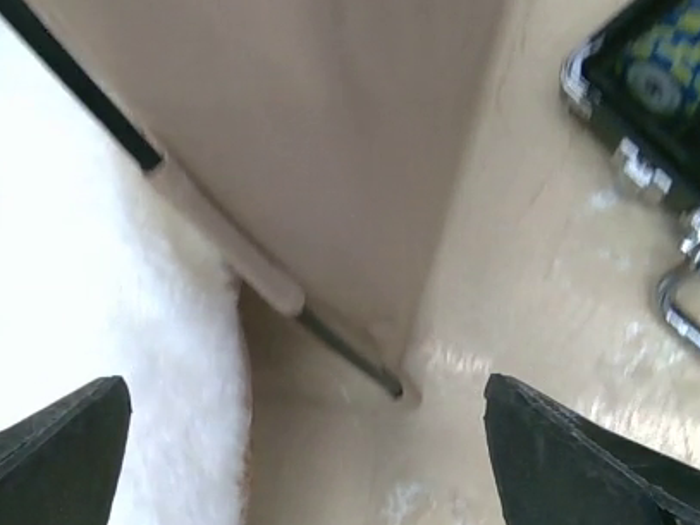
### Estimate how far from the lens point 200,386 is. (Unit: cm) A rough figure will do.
23

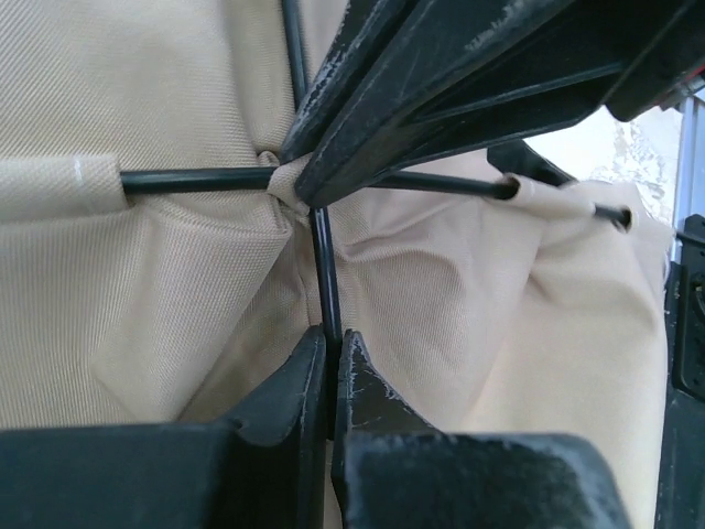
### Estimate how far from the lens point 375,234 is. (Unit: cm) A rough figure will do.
16

